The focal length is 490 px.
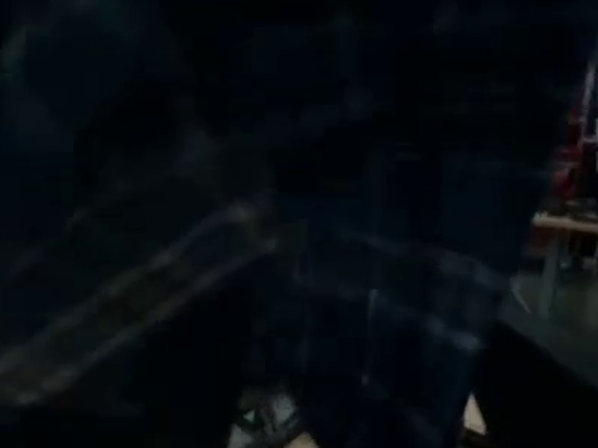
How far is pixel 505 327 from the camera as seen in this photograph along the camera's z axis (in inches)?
3.23

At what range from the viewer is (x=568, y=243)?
2811 mm

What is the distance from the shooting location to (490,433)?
3.45 inches

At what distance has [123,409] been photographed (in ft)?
0.193

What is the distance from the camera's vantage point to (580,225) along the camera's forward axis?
254.4 centimetres
